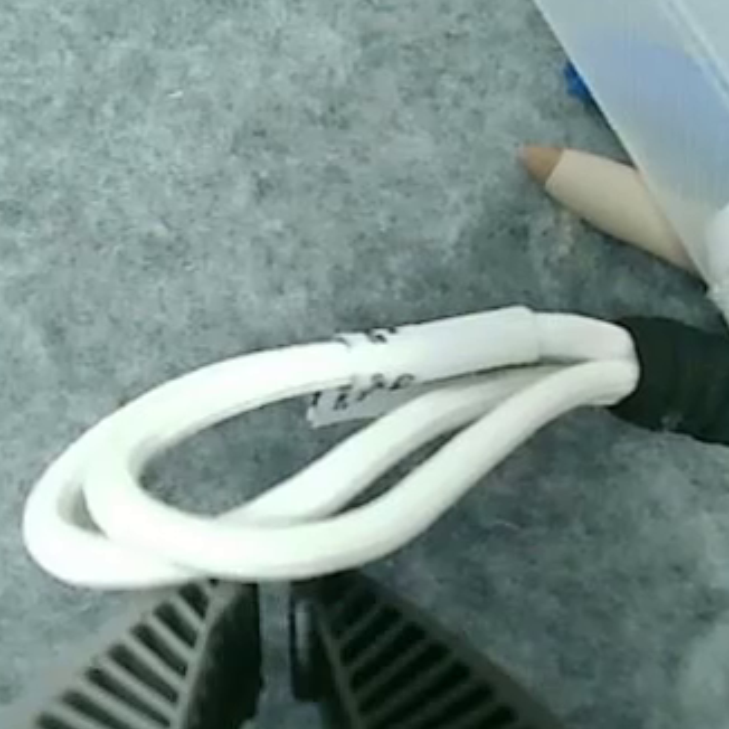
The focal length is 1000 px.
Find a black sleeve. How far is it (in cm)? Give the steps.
Pixel: (714, 383)
Endpoints: (701, 441), (714, 333)
Size in the image = √((714 − 701)² + (441 − 333)²) = 109 px
True size ≈ 1.5 cm
Distance = focal length × true size / size in the image = 1000 × 1.5 / 109 = 13.8 cm
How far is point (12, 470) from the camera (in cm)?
14.4
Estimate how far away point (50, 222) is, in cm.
15.2
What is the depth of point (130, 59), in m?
0.159
